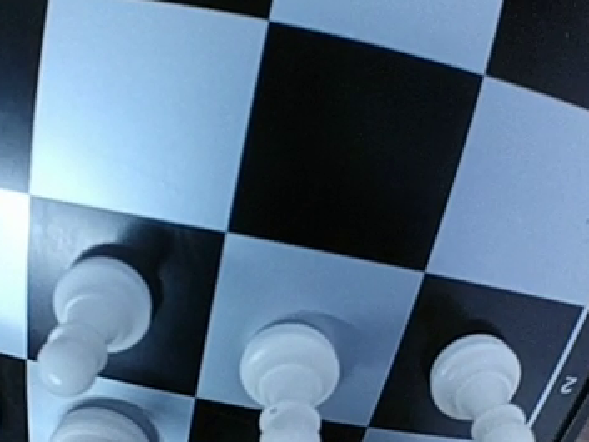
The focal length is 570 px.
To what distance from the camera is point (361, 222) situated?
84 millimetres

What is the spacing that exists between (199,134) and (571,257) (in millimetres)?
63

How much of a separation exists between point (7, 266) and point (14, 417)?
0.109 ft

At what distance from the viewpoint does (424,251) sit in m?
0.09

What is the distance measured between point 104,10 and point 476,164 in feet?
0.19

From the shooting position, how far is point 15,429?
0.317 ft

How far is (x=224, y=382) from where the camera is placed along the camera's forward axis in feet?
0.31

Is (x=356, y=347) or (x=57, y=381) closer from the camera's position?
(x=57, y=381)

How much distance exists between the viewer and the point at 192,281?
0.285 feet

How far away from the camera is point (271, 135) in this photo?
8.0 centimetres

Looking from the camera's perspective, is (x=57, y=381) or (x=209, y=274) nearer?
(x=57, y=381)

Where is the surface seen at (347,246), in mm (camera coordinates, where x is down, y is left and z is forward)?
(4, -8, 86)

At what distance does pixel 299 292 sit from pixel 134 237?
27 millimetres

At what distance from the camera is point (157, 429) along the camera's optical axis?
97 millimetres

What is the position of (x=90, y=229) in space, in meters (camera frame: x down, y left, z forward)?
(0.001, 0.031, 0.083)

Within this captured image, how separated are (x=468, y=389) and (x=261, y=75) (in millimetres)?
58

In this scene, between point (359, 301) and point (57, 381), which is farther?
point (359, 301)

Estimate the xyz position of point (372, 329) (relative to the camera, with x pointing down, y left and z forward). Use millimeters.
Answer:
(17, -13, 91)

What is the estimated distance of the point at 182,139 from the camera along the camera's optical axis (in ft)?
0.26

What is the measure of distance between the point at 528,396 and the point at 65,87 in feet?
0.31

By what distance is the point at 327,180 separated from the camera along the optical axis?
0.08m
